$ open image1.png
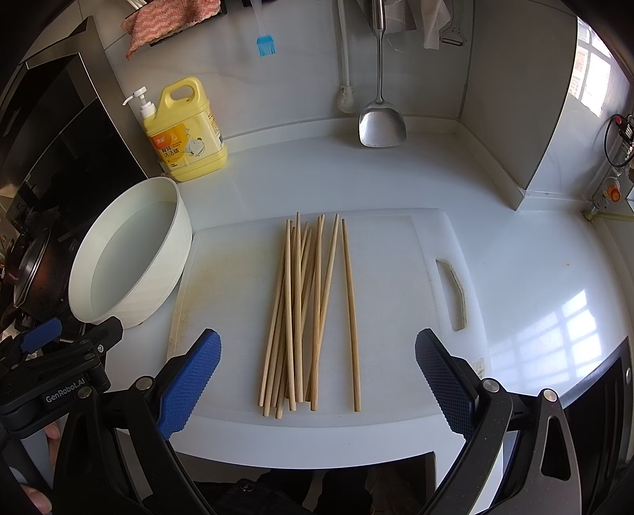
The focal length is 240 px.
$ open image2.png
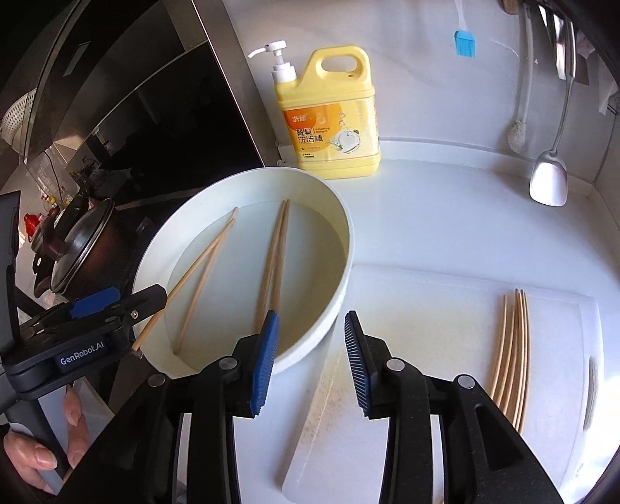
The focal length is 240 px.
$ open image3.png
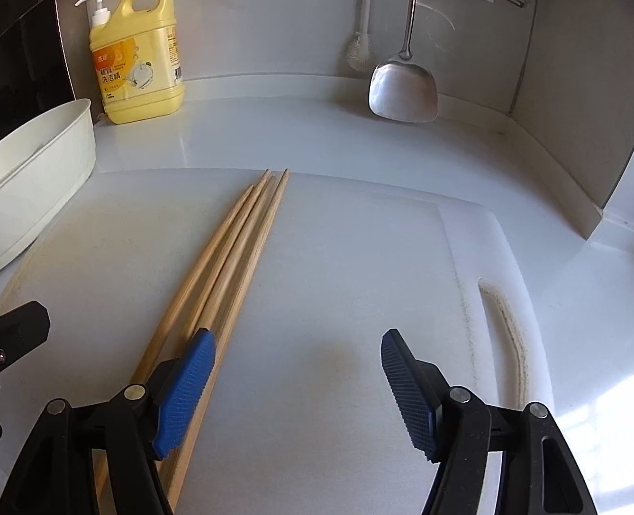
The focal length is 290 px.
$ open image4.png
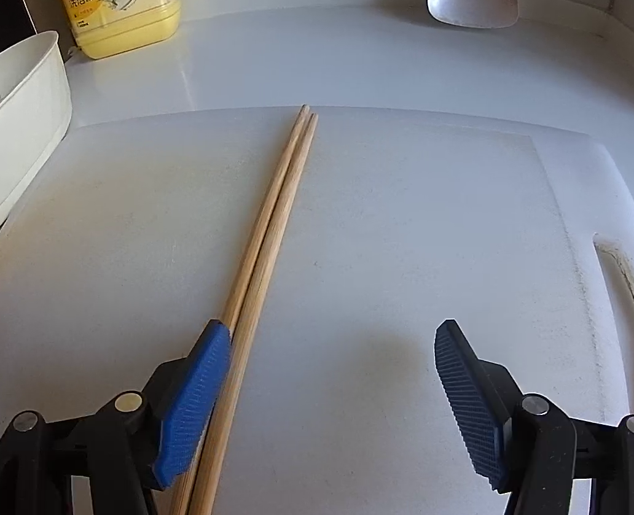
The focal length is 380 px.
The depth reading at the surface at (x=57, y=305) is fifteen centimetres.
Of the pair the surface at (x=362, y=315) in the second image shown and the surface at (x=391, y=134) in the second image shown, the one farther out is the surface at (x=391, y=134) in the second image shown.
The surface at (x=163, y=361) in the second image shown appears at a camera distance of twenty centimetres.
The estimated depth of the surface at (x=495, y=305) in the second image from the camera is twenty centimetres.
